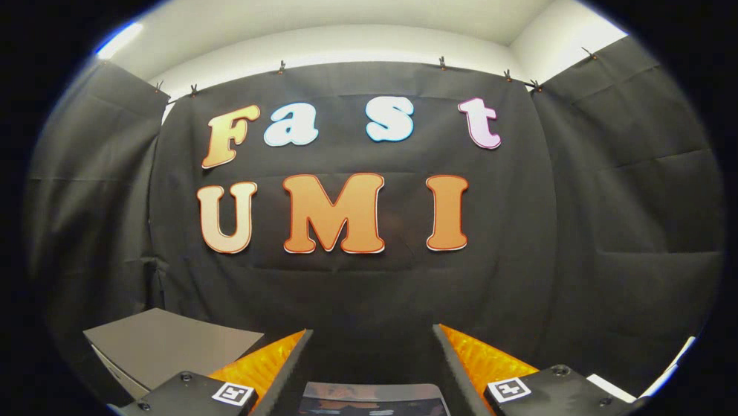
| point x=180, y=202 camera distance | 914 mm |
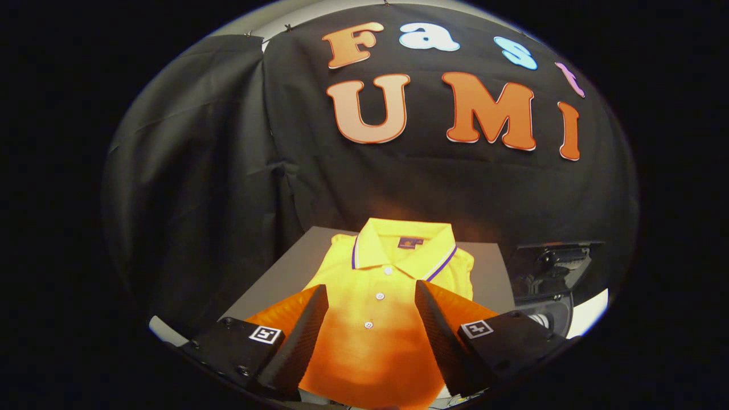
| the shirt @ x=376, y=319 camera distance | 197 mm |
